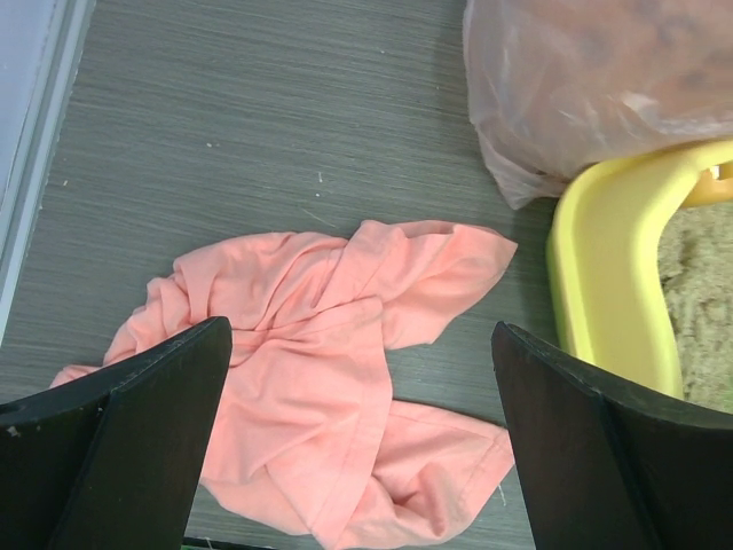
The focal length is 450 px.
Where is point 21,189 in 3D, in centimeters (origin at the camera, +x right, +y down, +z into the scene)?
(-31.5, -8.0, 40.4)

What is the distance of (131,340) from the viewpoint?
0.360m

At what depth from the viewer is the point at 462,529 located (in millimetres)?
387

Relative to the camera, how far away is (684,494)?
0.203ft

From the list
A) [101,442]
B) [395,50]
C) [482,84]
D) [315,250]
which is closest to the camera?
[101,442]

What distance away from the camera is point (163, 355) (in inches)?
4.13

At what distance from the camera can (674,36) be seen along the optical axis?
0.233m

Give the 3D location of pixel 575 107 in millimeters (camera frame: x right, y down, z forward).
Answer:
(140, -114, 299)

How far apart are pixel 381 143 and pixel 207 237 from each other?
7.36 inches

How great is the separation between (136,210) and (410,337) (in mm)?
274

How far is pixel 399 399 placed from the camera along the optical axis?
1.334 ft

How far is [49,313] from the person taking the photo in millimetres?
389

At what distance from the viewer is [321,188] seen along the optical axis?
0.424 m

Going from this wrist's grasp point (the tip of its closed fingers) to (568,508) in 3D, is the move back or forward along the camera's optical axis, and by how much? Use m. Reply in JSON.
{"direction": "back", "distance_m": 0.056}

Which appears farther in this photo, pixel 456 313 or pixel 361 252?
pixel 456 313

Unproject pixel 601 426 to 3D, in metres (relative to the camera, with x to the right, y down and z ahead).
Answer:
(0.043, 0.027, 0.081)

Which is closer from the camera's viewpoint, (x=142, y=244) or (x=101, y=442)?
(x=101, y=442)

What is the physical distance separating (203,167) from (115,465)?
14.93 inches

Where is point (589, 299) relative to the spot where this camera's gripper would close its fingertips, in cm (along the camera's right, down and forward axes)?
(15.7, -0.1, 16.2)

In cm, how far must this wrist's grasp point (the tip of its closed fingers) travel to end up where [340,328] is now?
21.7

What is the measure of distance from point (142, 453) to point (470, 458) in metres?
0.360

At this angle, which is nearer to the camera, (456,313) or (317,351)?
(317,351)

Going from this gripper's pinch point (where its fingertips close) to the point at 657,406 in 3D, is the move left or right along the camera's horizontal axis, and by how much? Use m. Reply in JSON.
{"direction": "right", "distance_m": 0.053}

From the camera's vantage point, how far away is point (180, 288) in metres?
0.358

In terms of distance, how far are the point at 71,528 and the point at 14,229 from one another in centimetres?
43.0

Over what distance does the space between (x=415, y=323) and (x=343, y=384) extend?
84mm

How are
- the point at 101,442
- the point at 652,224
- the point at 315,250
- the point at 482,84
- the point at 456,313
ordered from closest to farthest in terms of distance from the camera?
the point at 101,442 < the point at 652,224 < the point at 482,84 < the point at 315,250 < the point at 456,313
